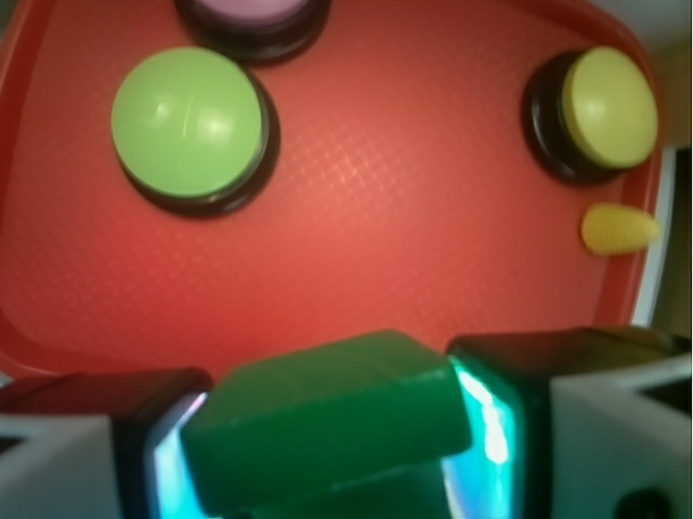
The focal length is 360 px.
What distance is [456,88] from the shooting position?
22.8 centimetres

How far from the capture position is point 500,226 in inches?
9.38

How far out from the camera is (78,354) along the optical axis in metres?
0.210

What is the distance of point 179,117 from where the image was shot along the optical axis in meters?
0.172

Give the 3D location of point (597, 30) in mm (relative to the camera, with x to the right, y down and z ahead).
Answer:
(190, -166, 227)

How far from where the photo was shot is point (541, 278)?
24.5 cm

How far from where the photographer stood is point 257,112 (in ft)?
0.591

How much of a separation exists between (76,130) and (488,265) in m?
0.274

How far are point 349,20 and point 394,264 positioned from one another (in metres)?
0.157

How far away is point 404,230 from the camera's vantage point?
23.1 centimetres

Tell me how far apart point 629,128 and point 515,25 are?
0.334 feet

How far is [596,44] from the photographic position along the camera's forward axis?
234mm

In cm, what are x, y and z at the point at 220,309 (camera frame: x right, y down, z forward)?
(-6.7, 2.8, 22.0)

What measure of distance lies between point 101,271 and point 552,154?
11.63 inches

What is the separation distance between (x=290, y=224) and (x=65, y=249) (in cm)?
13.7

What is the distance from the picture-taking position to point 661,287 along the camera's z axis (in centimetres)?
24.8

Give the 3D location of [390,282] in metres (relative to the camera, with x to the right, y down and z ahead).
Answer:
(0.040, 0.012, 0.232)

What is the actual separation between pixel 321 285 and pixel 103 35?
20.3 cm
